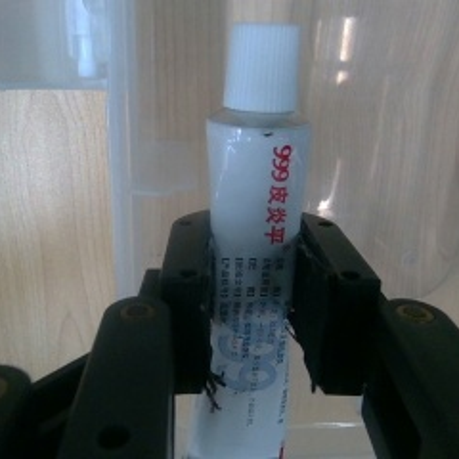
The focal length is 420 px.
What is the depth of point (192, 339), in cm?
7.9
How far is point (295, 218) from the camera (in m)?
0.089
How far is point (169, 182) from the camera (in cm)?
21.6
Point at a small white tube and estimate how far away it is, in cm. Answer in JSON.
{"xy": [257, 129], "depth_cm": 8.1}
